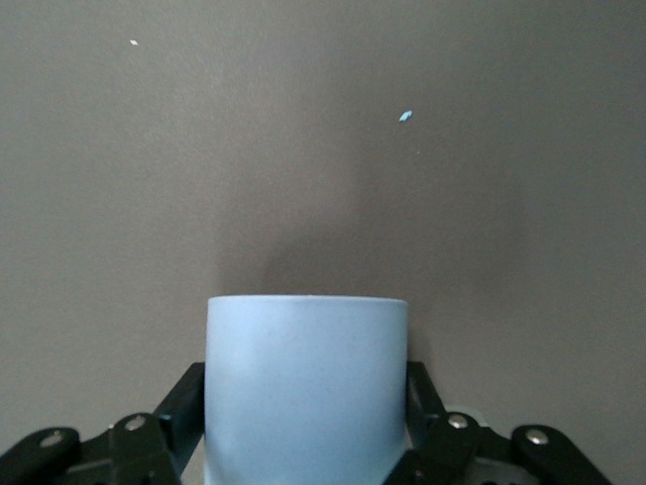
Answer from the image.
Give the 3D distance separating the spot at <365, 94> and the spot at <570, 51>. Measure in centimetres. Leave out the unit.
11.8
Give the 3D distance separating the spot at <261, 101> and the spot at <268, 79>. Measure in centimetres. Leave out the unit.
1.3
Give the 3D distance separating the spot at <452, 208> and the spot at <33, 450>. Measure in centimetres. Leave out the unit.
19.1
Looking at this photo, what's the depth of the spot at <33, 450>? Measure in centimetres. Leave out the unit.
9.7
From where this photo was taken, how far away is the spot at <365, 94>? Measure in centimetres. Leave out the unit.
21.2
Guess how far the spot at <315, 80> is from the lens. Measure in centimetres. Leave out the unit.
21.2
